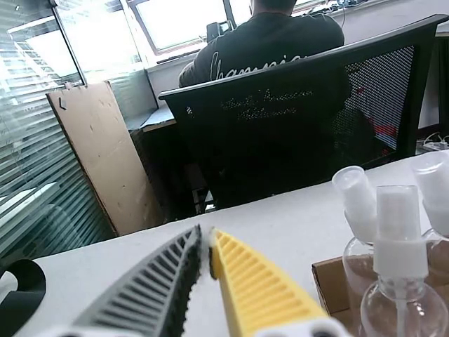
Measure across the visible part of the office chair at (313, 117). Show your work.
True size ≈ 45.1 cm
Edge pixels: (191, 152), (425, 85)
Size in the image = √((425 - 191)² + (152 - 85)²) = 243 px
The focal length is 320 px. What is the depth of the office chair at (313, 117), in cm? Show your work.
Depth = focal length × true size / size in the image = 320 × 45.1 / 243 = 59.4 cm
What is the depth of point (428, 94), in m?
2.025
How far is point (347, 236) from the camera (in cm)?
36.1
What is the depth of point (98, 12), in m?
1.507
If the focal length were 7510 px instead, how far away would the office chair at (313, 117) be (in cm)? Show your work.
Depth = focal length × true size / size in the image = 7510 × 45.1 / 243 = 1393.8 cm
